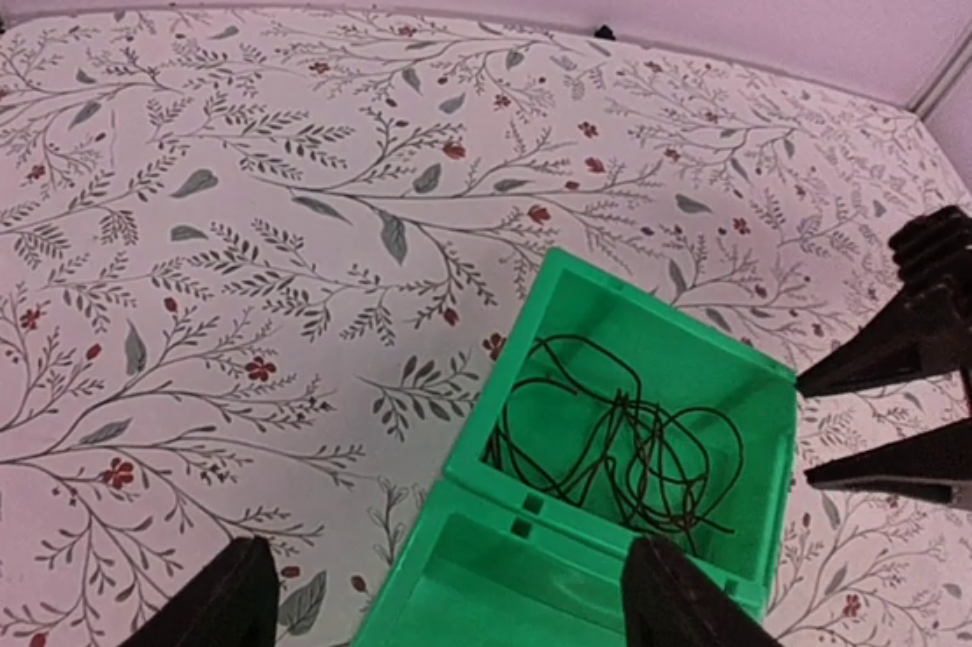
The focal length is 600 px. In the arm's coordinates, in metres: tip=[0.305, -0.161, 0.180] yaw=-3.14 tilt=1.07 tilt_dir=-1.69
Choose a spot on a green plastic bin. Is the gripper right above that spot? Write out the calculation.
Green plastic bin: at (690, 367)
Going straight down, the gripper lands at: (385, 599)
Error right in the image ≈ 0.146 m
Error up in the image ≈ 0.108 m
Image right, in the arm's axes = (cos(yaw), sin(yaw)) = (cos(-3.14), sin(-3.14)) = (-1.000, -0.002)
Image up, in the arm's axes = (-sin(yaw), cos(yaw)) = (0.002, -1.000)
Move = error right × image right + error up × image up = 0.146 × (-1.000, -0.002) + 0.108 × (0.002, -1.000) = (-0.146, -0.108) m
Goal = tip + move = (0.305, -0.161) + (-0.146, -0.108) = (0.159, -0.269) m
Length of the move = √((-0.146)² + (-0.108)²) = 0.182 m
Lined up (within 0.02 m)? 0.182 ≥ 0.02, so no
